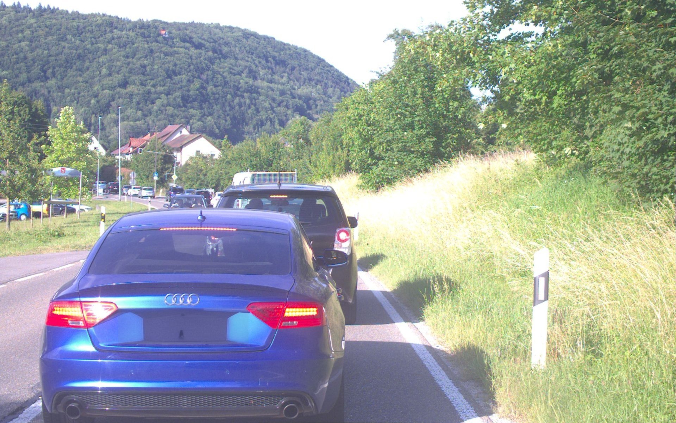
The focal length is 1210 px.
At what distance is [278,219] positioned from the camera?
23.7ft

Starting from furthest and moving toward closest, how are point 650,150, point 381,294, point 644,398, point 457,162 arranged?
point 457,162 > point 650,150 > point 381,294 > point 644,398

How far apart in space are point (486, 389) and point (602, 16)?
1464 centimetres

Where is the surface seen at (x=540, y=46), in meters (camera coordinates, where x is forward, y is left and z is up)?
(23.86, -4.05, 3.15)

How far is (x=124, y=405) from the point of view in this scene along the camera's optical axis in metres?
6.53

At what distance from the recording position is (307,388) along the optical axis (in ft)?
21.5

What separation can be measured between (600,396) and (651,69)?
13.5 meters

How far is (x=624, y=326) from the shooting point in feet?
34.1

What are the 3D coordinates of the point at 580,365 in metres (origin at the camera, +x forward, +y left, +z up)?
(9.89, -2.00, -1.28)

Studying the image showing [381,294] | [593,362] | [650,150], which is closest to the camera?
[593,362]

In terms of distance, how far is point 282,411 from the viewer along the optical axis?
21.5 ft

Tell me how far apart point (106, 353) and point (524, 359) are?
16.2 feet

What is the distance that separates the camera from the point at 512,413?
835 cm

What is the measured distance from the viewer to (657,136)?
17756mm

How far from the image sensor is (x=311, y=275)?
271 inches

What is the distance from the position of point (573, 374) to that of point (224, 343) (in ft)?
10.3

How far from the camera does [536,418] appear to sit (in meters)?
7.97

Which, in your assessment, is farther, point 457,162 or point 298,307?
point 457,162

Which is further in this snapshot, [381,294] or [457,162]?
[457,162]

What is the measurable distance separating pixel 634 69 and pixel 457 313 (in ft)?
27.9

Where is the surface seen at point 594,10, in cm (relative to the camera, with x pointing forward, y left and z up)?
(2355, -505, 382)

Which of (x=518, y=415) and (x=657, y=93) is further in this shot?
(x=657, y=93)

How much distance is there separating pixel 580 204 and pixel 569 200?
0.25 m
